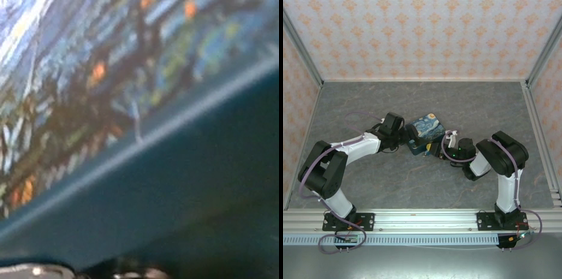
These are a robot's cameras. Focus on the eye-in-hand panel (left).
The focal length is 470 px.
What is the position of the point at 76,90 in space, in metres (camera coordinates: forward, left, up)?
(0.059, 0.008, 0.006)

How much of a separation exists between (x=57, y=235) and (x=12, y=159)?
0.051 ft

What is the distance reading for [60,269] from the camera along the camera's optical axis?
6.9 centimetres

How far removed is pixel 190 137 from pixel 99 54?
0.02 m

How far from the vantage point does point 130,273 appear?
0.08m

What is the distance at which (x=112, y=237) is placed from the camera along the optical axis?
0.06 meters

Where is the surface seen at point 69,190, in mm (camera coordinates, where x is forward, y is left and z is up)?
(52, 8, -6)

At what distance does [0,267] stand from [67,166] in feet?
0.09

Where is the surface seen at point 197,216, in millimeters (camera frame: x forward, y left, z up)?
(56, -7, -9)

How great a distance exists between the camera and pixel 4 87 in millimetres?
87

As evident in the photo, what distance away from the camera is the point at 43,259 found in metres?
0.07

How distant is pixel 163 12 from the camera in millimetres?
50

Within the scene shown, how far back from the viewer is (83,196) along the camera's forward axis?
0.05 m

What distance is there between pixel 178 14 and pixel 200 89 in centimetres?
1.0

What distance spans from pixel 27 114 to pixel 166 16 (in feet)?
0.10

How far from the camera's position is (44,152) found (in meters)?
0.06

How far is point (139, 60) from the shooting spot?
1.97 inches
